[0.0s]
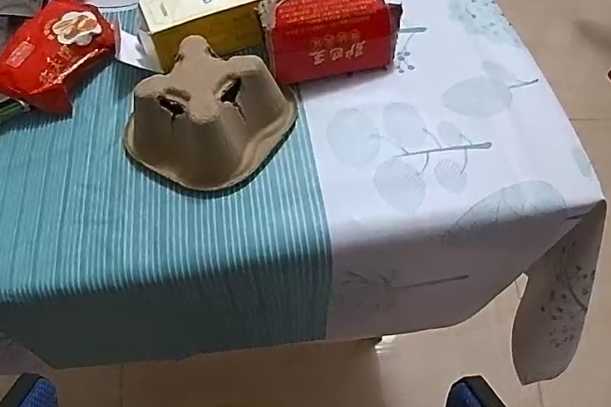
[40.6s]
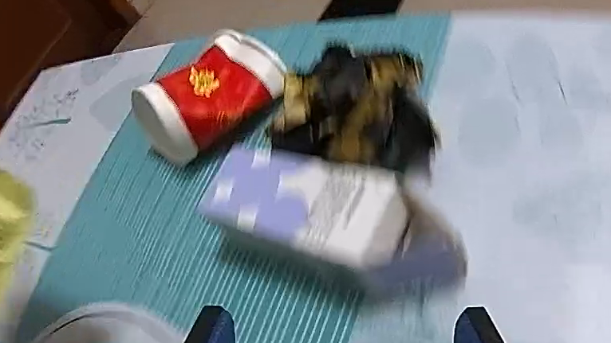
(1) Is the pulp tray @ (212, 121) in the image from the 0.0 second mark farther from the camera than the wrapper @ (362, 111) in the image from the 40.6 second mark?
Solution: Yes.
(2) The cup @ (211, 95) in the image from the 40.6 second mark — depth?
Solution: 27.8 cm.
